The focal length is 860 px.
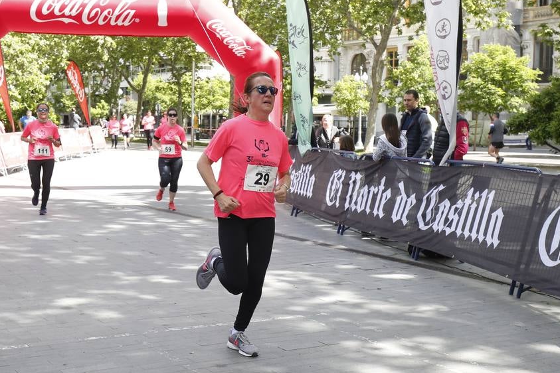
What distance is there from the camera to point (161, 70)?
66733mm

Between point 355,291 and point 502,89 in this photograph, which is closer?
point 355,291

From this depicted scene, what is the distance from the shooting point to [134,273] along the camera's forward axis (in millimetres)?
8900

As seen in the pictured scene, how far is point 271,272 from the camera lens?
30.1 feet

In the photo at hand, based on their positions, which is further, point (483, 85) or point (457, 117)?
point (483, 85)

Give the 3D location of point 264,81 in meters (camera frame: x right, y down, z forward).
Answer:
(-0.10, -0.69, 5.66)

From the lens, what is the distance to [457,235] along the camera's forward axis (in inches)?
365

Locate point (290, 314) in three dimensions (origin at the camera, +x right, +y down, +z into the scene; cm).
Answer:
(9, 108, 724)

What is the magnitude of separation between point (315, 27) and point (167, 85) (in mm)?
32991

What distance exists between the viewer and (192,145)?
49630 mm

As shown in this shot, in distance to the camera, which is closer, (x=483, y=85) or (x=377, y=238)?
(x=377, y=238)

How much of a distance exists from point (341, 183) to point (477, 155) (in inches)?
1131

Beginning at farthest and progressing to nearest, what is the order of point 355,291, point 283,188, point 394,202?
point 394,202 → point 355,291 → point 283,188

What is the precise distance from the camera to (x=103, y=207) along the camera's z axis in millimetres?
15170

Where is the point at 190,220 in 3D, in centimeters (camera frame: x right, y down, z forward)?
(-139, 53, 1349)

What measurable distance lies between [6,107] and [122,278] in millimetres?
18729

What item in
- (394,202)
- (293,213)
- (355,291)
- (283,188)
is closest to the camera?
(283,188)

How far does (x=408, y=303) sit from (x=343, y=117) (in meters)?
61.4

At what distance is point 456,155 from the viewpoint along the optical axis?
12035 millimetres

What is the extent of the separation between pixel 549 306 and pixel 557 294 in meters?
0.54

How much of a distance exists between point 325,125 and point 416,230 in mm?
10862

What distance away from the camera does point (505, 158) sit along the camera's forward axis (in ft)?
123

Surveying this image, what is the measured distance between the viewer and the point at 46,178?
13.7 metres
